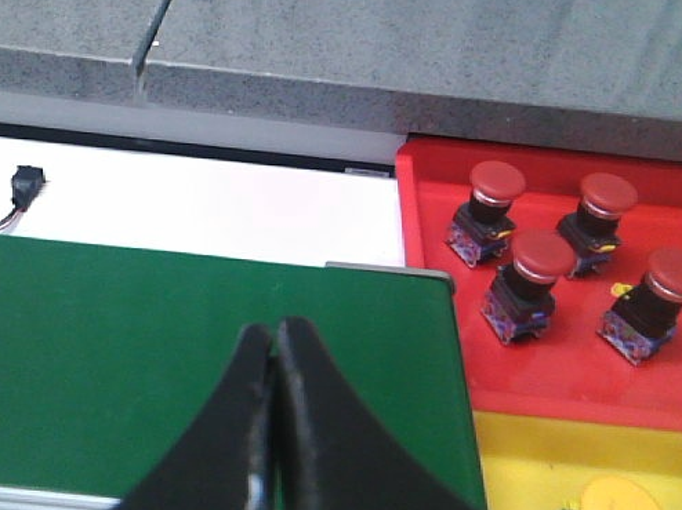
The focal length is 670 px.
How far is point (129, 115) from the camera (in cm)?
57.8
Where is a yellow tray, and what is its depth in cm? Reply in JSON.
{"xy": [540, 461], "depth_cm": 39.7}
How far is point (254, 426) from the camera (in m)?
0.081
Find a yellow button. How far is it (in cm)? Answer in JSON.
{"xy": [616, 507], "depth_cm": 30.4}
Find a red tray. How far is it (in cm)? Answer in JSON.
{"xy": [568, 374], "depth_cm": 44.4}
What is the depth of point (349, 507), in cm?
6.4
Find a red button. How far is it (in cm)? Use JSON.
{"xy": [543, 254], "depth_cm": 42.1}
